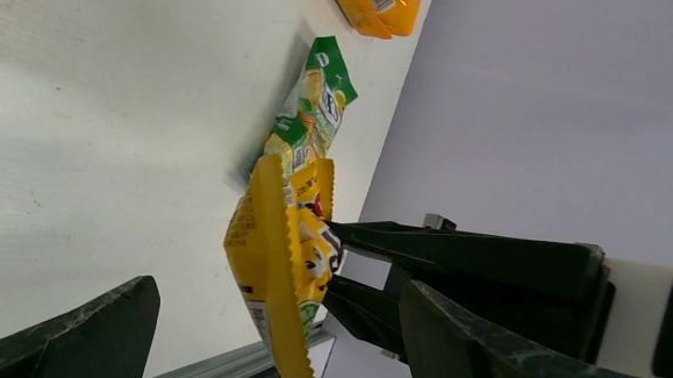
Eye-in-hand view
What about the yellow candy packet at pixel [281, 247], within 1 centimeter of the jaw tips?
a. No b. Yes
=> a
